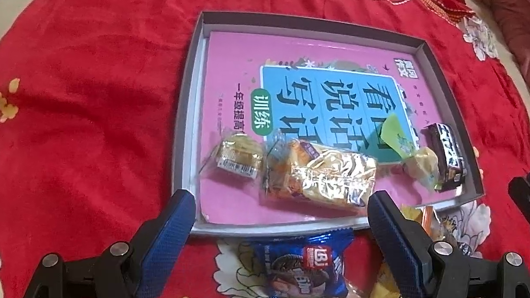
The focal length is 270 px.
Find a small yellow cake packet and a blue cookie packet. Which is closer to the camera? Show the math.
Small yellow cake packet: pixel (236, 157), depth ~ 20.1 cm
Blue cookie packet: pixel (304, 268), depth ~ 15.9 cm
Comparison: 15.9 < 20.1
Closer: blue cookie packet
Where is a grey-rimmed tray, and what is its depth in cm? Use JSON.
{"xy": [188, 102], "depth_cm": 22.9}
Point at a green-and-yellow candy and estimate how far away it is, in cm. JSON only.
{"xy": [412, 157], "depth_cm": 23.3}
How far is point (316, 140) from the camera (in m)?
0.250
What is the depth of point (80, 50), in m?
0.221
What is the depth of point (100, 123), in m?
0.211
